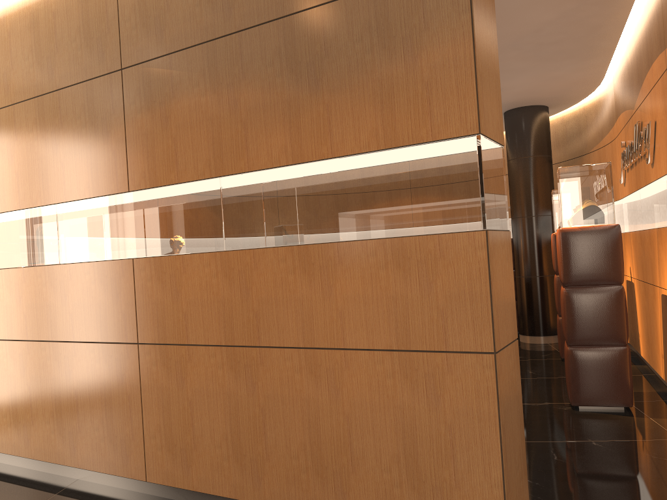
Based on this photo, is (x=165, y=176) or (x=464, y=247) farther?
(x=165, y=176)

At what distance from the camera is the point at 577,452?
3770 mm

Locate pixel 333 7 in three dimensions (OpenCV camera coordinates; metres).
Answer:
(0.00, -1.16, 2.76)

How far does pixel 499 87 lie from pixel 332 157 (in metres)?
0.86

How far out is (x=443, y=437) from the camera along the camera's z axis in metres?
2.52

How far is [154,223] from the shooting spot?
3.39 meters

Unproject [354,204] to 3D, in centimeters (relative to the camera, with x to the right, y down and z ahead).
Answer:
(10, -22, 273)

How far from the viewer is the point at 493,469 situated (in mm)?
2419

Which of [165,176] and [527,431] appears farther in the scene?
[527,431]

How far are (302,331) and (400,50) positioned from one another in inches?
55.4

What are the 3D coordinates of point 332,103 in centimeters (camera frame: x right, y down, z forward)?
(0, -70, 277)

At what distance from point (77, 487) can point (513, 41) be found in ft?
16.9

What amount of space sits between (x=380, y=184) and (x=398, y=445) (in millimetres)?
1196

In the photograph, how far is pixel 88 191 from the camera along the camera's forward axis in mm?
3680

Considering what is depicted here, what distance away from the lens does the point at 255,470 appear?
305cm

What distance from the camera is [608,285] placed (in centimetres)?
465

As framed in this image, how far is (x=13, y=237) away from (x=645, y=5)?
5300 mm

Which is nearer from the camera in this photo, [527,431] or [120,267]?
[120,267]

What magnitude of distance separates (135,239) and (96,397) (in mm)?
1071

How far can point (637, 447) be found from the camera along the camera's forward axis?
12.4ft

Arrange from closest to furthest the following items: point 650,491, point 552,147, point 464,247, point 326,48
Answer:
point 464,247
point 326,48
point 650,491
point 552,147

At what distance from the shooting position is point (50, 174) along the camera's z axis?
12.7 feet

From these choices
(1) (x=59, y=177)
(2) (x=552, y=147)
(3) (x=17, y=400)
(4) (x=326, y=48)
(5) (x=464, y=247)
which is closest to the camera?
(5) (x=464, y=247)
